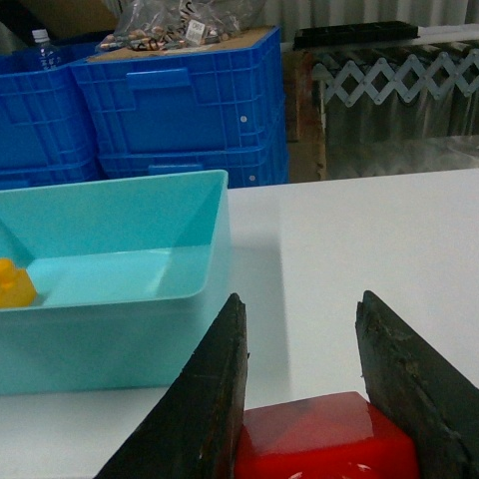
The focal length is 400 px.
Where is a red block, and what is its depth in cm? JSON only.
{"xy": [326, 440], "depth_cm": 6.9}
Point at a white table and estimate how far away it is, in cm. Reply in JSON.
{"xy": [431, 240], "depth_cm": 49.5}
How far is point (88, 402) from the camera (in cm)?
33.4
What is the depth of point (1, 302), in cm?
39.4
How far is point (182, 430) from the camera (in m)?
0.065
